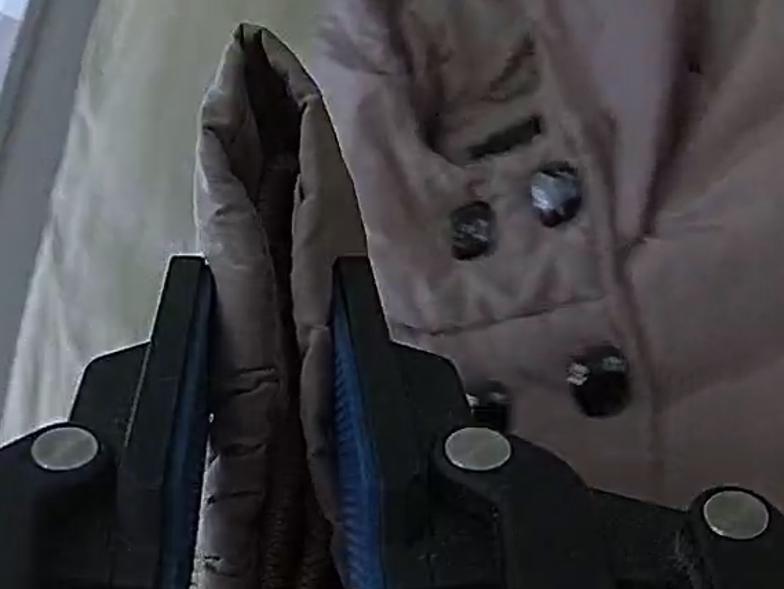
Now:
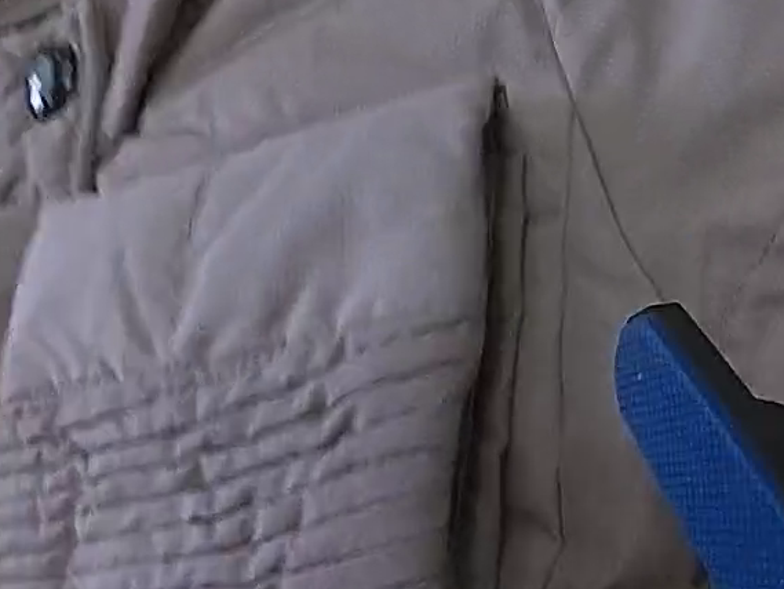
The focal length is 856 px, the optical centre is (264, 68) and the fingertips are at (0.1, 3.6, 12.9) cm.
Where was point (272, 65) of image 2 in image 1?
[769, 167]
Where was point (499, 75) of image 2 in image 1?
out of view
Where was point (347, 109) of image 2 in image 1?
out of view
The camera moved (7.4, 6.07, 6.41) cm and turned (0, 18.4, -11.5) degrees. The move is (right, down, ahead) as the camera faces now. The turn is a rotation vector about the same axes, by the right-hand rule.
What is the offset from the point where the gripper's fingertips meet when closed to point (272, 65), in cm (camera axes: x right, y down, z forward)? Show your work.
Same point in image 1: (769, 167)
Lens distortion: too large to triangulate
Estimated depth ≈ 23.6 cm
Right of the camera = (x - centre x) · depth / focal length = (272 - 264) · 23.6 / 856 = 0.2 cm
Down from the camera = (y - centre y) · depth / focal length = (65 - 68) · 23.6 / 856 = -0.1 cm
Offset = (right, down, depth) - fingertips = (0.2, -0.1, 23.6) - (0.1, 3.6, 12.9) = (0.1, -3.7, 10.7) cm
Is that point where the fingertips would close? no
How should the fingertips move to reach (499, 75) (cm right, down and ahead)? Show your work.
Same point in image 1: out of view, so can't triangulate
Estimated depth ≈ 18.8 cm
Right of the camera = (x - centre x) · depth / focal length = (499 - 264) · 18.8 / 856 = 5.2 cm
Down from the camera = (y - centre y) · depth / focal length = (75 - 68) · 18.8 / 856 = 0.2 cm
Offset = (right, down, depth) - fingertips = (5.2, 0.2, 18.8) - (0.1, 3.6, 12.9) = (5.1, -3.4, 5.9) cm
Is that point where the fingertips would close? no
